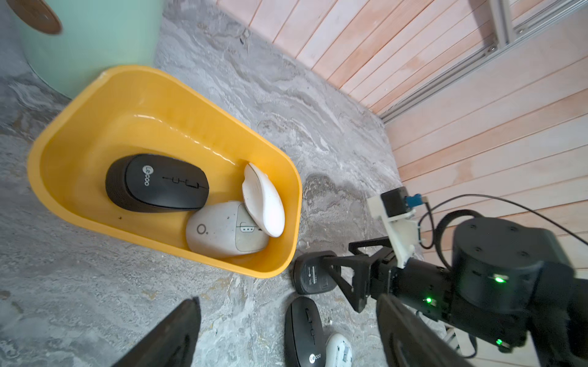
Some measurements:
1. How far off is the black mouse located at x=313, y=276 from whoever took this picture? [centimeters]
I'd estimate 30.9 cm.
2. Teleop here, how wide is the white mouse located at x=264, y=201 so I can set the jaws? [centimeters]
Close to 4.5 cm.
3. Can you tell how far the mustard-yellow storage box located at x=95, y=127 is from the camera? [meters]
Somewhere near 0.201 m.
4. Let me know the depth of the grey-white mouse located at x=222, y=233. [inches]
The grey-white mouse located at x=222, y=233 sits about 9.2 in away.
